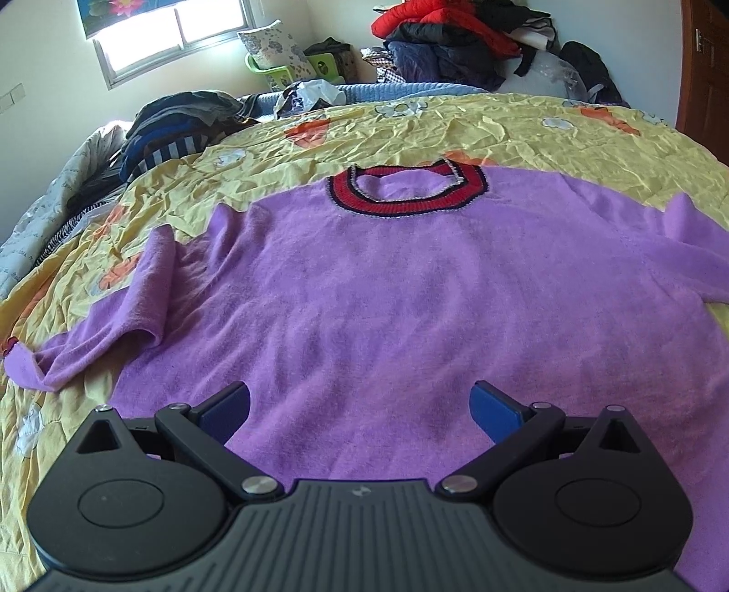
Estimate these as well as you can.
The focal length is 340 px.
Q: distance between the point at (566, 77) and the point at (640, 223)?
A) 145.9 cm
B) 220.6 cm
A)
the depth at the point at (362, 538)?
A) 4.7 cm
B) 2.9 cm
A)
Check which of the point at (566, 77) and the point at (614, 187) is farther from the camera.
A) the point at (614, 187)
B) the point at (566, 77)
B)
Estimate the camera's range to the point at (376, 389).
A) 39.8 cm
B) 19.1 cm
C) 172.0 cm
D) 82.7 cm
B)
If I'm looking through this camera, how far away is the point at (402, 400)?
A) 18.3 cm
B) 31.9 cm
A)
